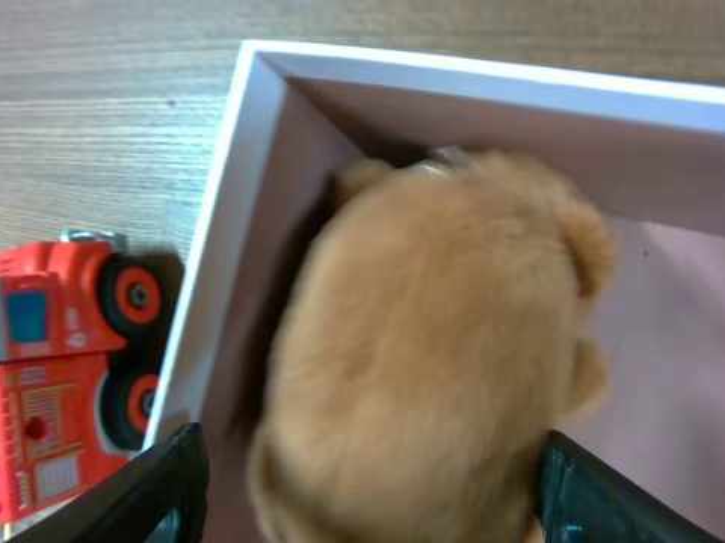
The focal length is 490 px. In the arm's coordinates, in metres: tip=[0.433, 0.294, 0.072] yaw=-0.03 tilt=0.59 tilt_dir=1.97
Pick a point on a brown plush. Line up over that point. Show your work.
Brown plush: pixel (438, 362)
Spot straight below the gripper: (378, 449)
Offset right in the picture ≈ 0.012 m
Offset up in the picture ≈ 0.017 m
Picture right, in the arm's axes = (cos(yaw), sin(yaw)) = (cos(-0.03), sin(-0.03)) = (1.000, -0.030)
Picture up, in the arm's axes = (-sin(yaw), cos(yaw)) = (0.030, 1.000)
Move = offset right × picture right + offset up × picture up = 0.012 × (1.000, -0.030) + 0.017 × (0.030, 1.000) = (0.013, 0.017) m
New position = tip + move = (0.433, 0.294) + (0.013, 0.017) = (0.446, 0.311) m
Length of the move = √(0.013² + 0.017²) = 0.021 m
Lined up before moving (within 0.02 m)? 0.021 ≥ 0.02, so no
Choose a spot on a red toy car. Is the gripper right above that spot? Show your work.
Red toy car: pixel (26, 406)
Spot straight below the gripper: (378, 449)
Offset right in the picture ≈ -0.118 m
Offset up in the picture ≈ -0.003 m
Picture right, in the arm's axes = (cos(yaw), sin(yaw)) = (cos(-0.03), sin(-0.03)) = (1.000, -0.030)
Picture up, in the arm's axes = (-sin(yaw), cos(yaw)) = (0.030, 1.000)
Move = offset right × picture right + offset up × picture up = -0.118 × (1.000, -0.030) + (-0.003) × (0.030, 1.000) = (-0.118, 0.001) m
New position = tip + move = (0.433, 0.294) + (-0.118, 0.001) = (0.315, 0.295) m
Length of the move = √((-0.118)² + 0.001²) = 0.118 m
Lined up (within 0.02 m)? 0.118 ≥ 0.02, so no
